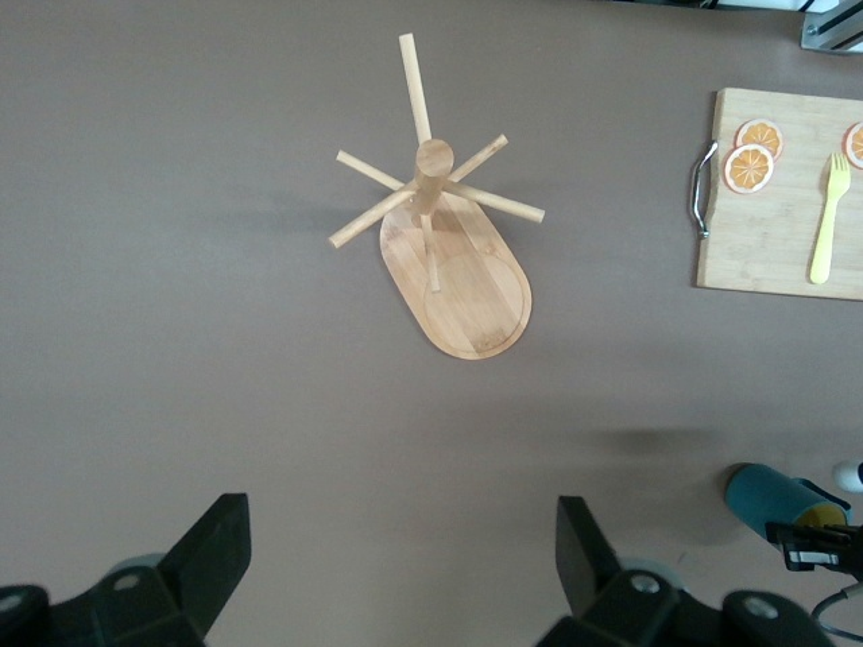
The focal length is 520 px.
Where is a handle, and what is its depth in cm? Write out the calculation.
Position in the image: (823, 256)
Opposite edges: (817, 284), (831, 200)
Span in the image = √((831 − 817)² + (284 − 200)²) = 85 px
Physical span ≈ 10.2 cm
Depth = focal length × physical span / span in the image = 520 × 10.2 / 85 = 62.4 cm
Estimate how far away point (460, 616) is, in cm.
66.3
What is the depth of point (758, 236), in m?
0.63
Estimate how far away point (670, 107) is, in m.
0.63
